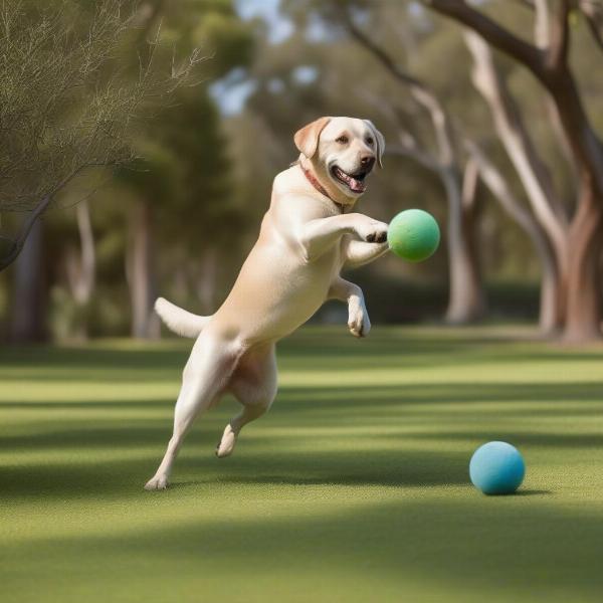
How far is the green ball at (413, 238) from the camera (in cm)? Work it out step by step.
Endpoints: (387, 235), (440, 235)
Actual span ≈ 29.4 cm
Span in the image = 440 - 387 = 53 px
Focal length ≈ 1500 px
Distance = focal length · actual span / span in the image = 1500 · 29.4 / 53 = 832.1 cm
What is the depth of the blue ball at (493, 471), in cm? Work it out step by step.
Endpoints: (468, 468), (525, 468)
Actual span ≈ 31.3 cm
Span in the image = 525 - 468 = 57 px
Distance = focal length · actual span / span in the image = 1500 · 31.3 / 57 = 823.7 cm
